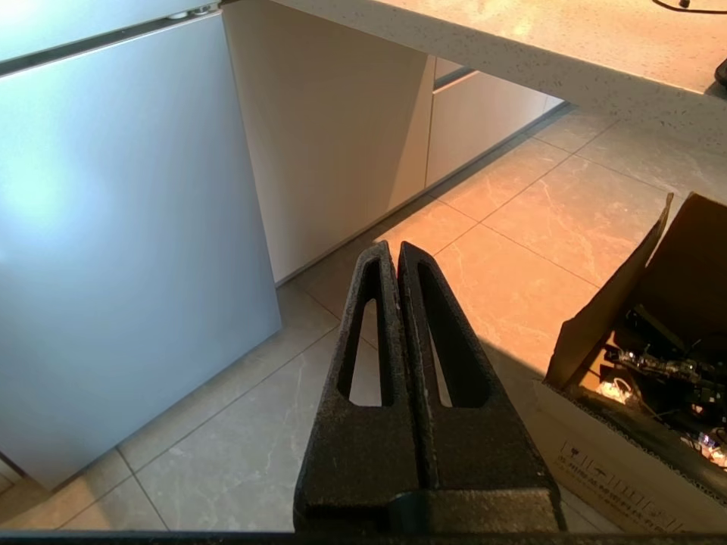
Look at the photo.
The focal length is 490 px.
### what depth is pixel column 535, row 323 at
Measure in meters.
1.287 m.

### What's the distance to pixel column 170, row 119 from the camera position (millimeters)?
751 mm.

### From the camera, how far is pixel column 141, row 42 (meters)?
0.666 m.

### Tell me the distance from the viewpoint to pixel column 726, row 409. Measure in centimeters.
103.3 cm.

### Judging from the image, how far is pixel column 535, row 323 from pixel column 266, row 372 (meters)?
0.705 m.

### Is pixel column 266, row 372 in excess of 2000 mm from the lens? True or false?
False.

